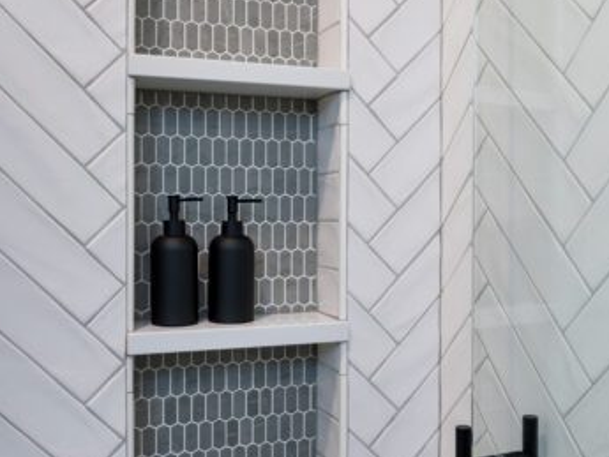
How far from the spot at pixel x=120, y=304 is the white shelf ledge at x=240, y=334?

The actual distance between the white shelf ledge at x=240, y=334 and the spot at pixel x=120, y=304 is close to 176 mm.

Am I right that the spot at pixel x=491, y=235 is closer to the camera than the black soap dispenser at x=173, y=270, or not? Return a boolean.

True

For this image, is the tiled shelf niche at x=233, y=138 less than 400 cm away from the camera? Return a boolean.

True

